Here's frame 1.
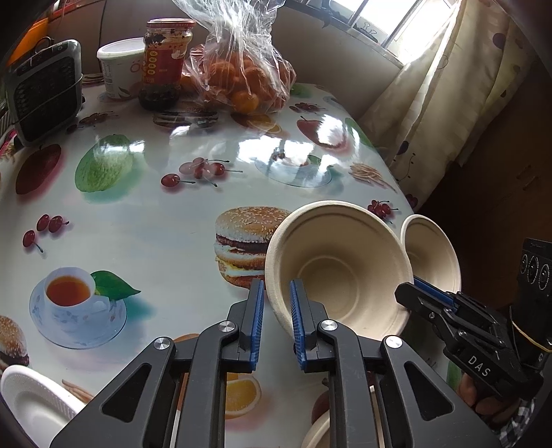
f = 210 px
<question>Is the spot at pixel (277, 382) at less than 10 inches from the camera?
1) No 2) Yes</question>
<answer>2</answer>
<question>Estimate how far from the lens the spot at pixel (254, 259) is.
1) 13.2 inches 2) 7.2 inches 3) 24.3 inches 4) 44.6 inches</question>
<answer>2</answer>
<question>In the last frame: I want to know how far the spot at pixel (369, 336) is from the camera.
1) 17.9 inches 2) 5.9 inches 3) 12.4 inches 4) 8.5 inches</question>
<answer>2</answer>
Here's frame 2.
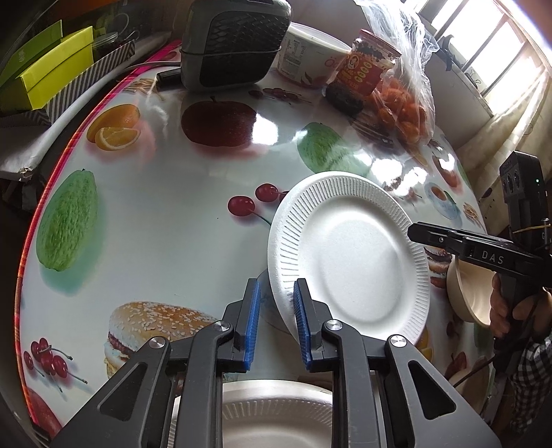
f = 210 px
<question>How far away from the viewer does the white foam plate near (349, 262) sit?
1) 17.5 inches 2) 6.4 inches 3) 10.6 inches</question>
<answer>2</answer>
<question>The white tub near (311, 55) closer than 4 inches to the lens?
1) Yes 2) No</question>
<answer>2</answer>
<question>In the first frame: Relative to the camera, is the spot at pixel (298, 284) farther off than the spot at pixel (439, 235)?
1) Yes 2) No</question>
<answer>2</answer>
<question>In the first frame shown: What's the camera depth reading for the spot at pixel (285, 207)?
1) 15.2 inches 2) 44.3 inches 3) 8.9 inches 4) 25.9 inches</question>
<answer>3</answer>
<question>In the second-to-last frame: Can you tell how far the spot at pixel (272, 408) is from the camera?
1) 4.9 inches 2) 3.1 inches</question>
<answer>1</answer>
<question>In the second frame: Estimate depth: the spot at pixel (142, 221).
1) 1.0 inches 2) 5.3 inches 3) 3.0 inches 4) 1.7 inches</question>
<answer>2</answer>
